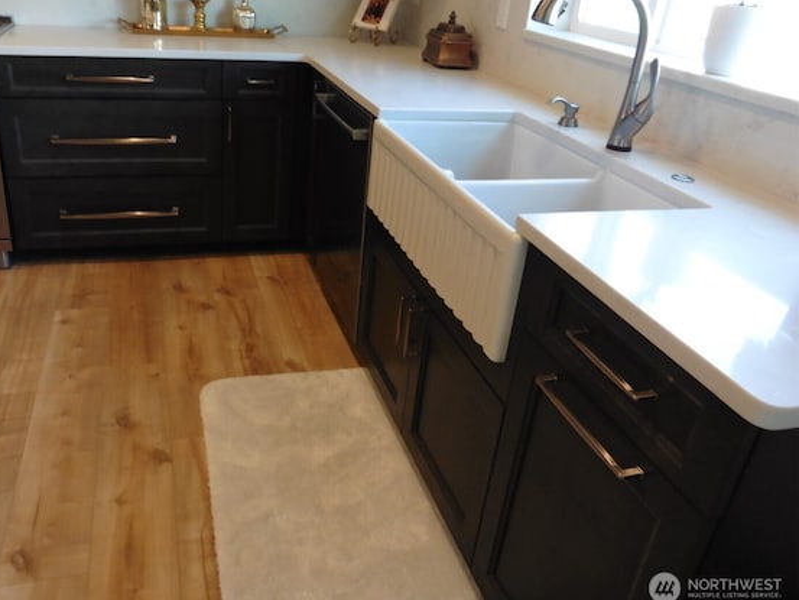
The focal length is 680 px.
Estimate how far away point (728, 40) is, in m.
1.557
